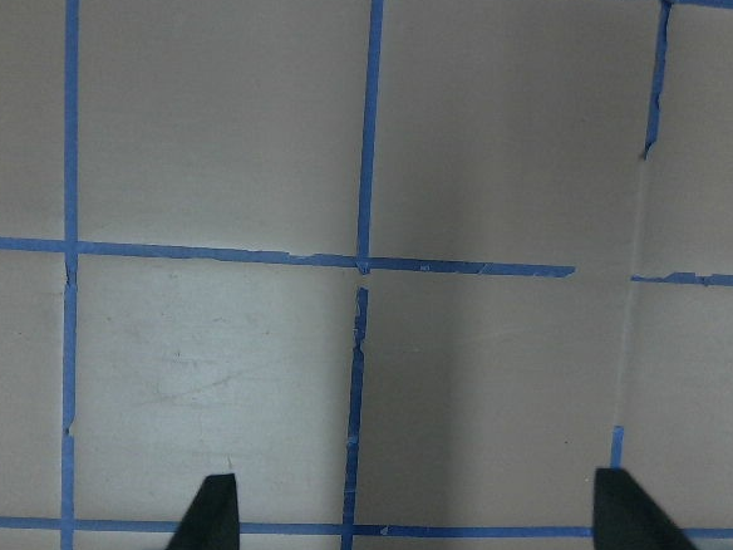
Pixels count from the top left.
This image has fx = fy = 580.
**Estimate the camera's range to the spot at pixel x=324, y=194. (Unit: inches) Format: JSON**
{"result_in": 19.2}

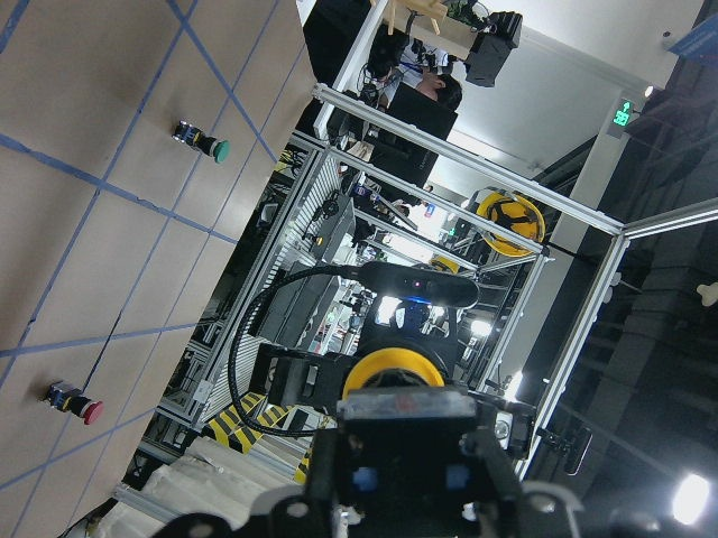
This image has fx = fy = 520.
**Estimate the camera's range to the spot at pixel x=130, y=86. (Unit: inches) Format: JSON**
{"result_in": 25.2}

